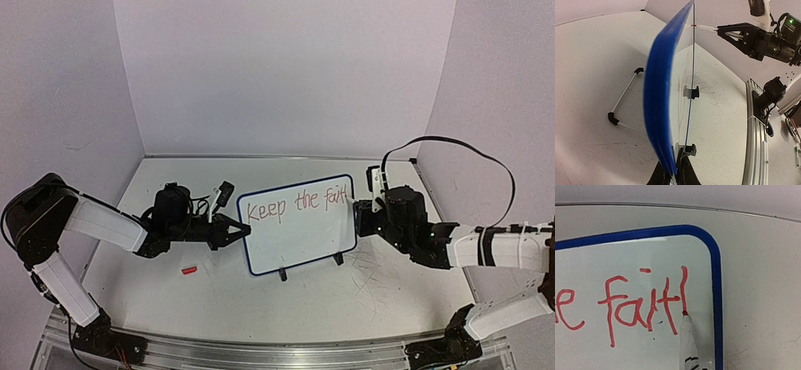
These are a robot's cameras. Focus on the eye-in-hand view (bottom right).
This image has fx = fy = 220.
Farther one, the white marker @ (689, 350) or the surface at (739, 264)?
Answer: surface at (739, 264)
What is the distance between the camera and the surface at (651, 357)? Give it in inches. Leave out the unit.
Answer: 6.1
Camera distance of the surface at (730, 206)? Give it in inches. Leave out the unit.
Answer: 20.9
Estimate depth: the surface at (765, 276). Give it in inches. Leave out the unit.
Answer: 13.9
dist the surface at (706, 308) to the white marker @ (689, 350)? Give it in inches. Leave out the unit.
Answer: 1.5
